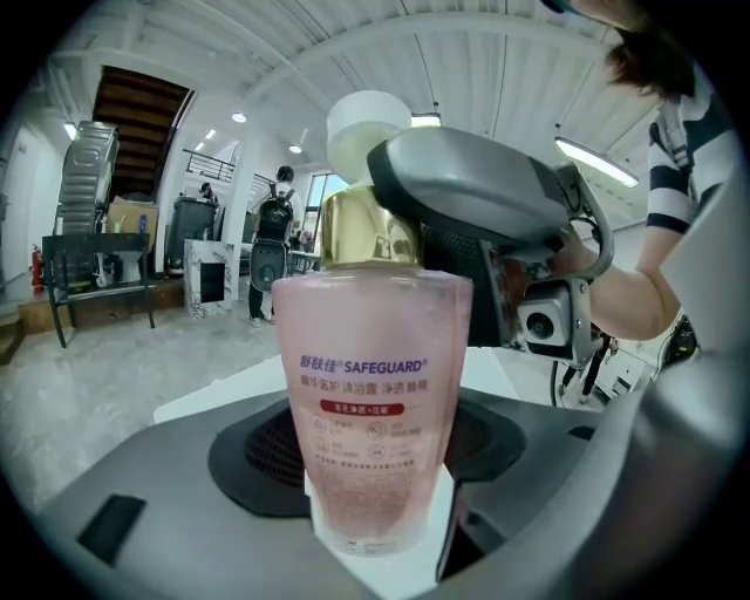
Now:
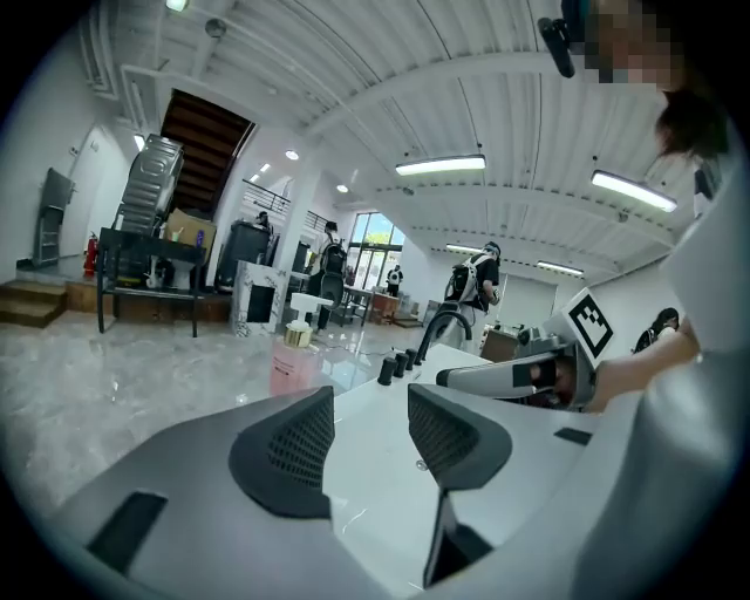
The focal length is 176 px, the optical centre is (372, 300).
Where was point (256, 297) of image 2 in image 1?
[207, 275]
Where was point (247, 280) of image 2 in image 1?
[195, 259]
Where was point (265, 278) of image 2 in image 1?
[213, 254]
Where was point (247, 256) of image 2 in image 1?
[194, 233]
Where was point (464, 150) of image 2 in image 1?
[419, 108]
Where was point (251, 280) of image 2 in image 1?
[199, 259]
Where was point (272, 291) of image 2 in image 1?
[222, 266]
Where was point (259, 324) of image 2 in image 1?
[214, 303]
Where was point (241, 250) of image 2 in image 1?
[187, 228]
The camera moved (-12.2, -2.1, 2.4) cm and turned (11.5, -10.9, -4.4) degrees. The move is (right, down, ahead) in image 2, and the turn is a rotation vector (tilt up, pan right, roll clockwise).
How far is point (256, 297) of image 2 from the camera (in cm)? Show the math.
In image 1: (207, 275)
Lens distortion: too large to triangulate
Depth ≈ 167.6 cm
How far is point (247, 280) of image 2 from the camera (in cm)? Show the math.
In image 1: (195, 259)
Lens distortion: too large to triangulate
Depth ≈ 155.9 cm
